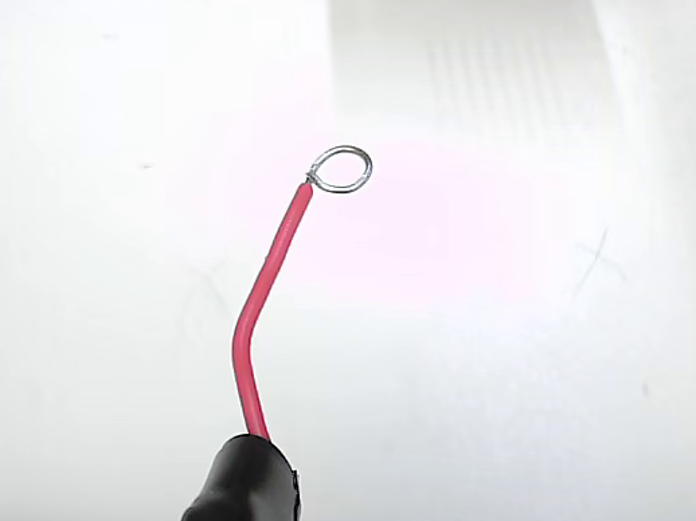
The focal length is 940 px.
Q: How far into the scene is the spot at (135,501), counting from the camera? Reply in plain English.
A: Measured from the camera, the spot at (135,501) is 23.0 cm away.
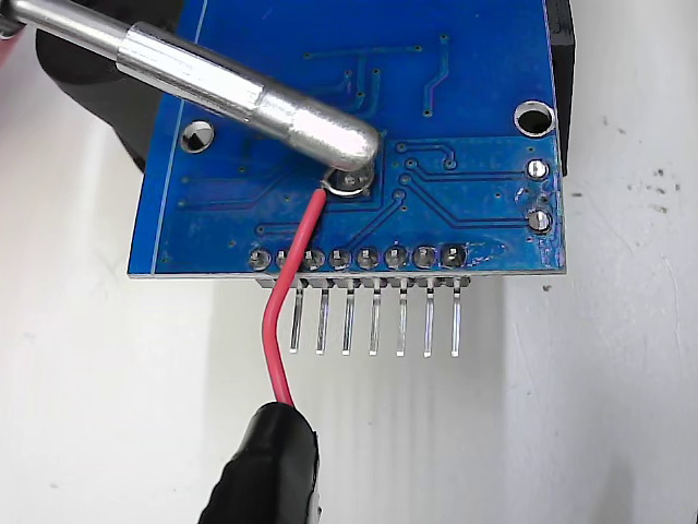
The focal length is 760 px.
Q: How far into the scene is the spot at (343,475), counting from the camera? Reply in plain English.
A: Measured from the camera, the spot at (343,475) is 20.1 cm away.
